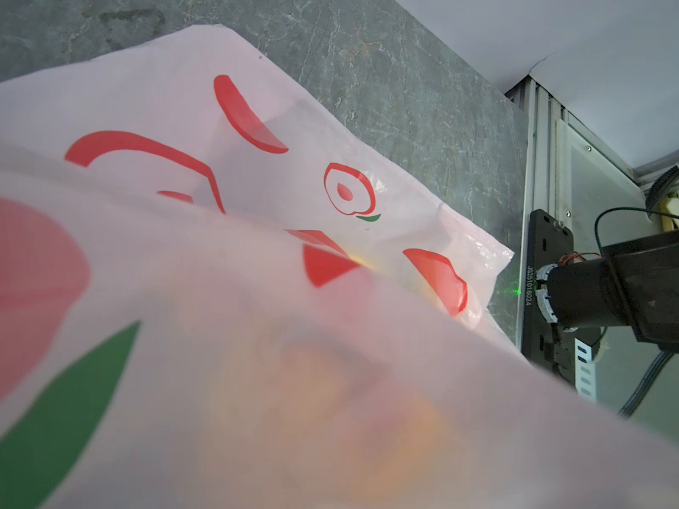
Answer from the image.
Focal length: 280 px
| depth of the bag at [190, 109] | 203 millimeters |
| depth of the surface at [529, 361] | 288 millimeters |
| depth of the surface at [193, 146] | 197 millimeters |
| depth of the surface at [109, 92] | 184 millimeters |
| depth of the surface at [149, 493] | 80 millimeters |
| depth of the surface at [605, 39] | 370 millimeters |
